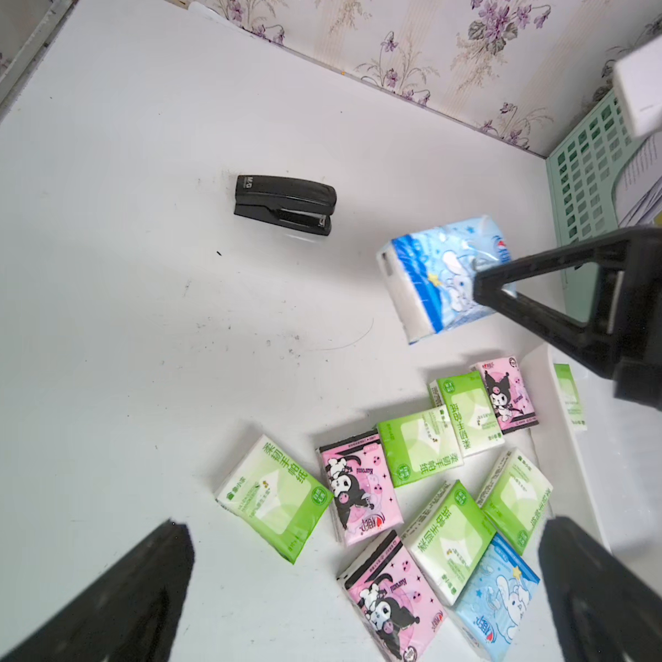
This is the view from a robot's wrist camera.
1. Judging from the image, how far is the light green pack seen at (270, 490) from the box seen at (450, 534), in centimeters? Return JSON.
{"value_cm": 15.3}
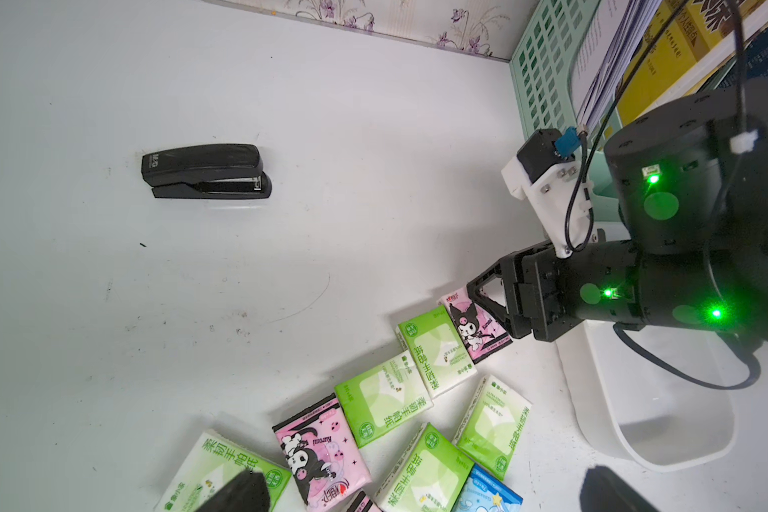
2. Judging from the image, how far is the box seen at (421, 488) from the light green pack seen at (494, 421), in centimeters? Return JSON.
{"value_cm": 8.5}
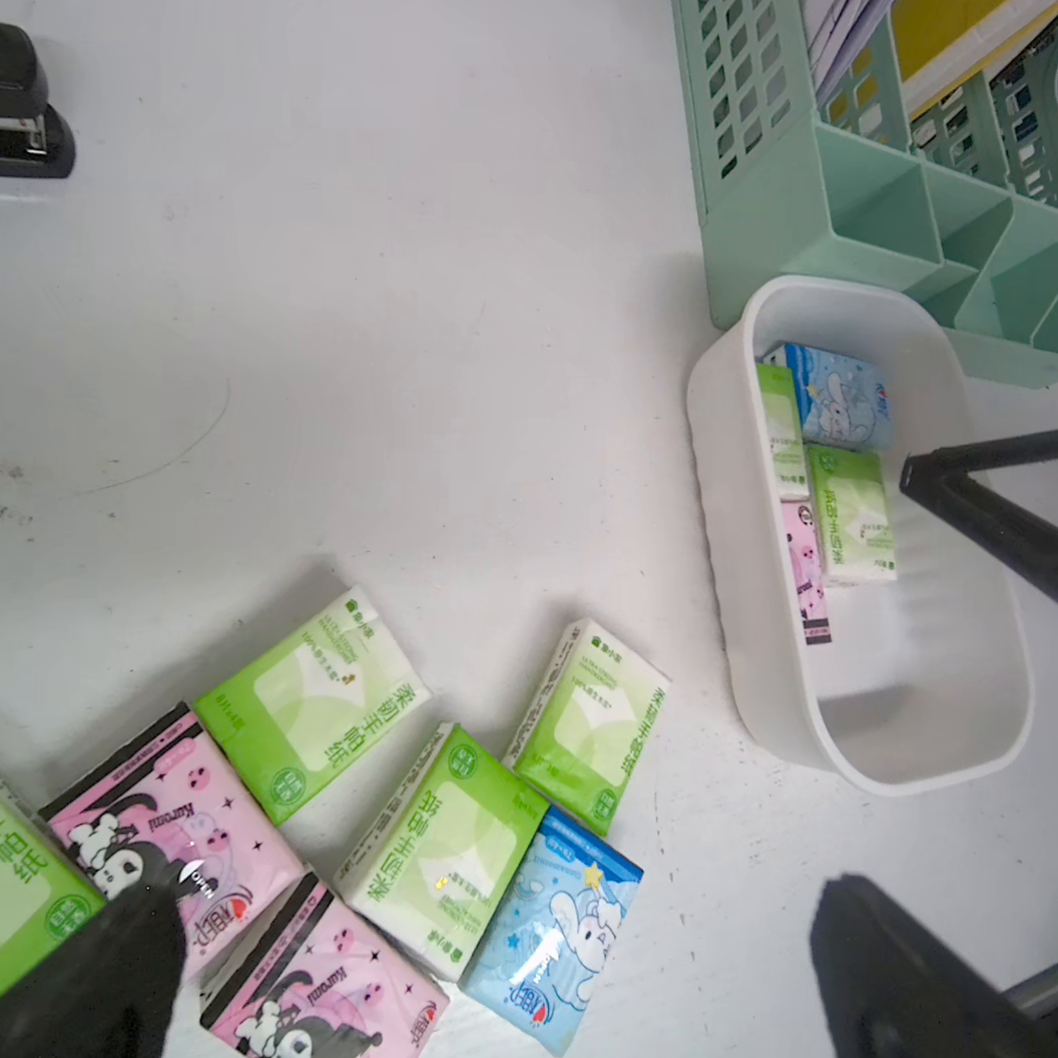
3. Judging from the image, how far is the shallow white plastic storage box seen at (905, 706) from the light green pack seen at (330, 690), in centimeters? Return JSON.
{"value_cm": 32.7}
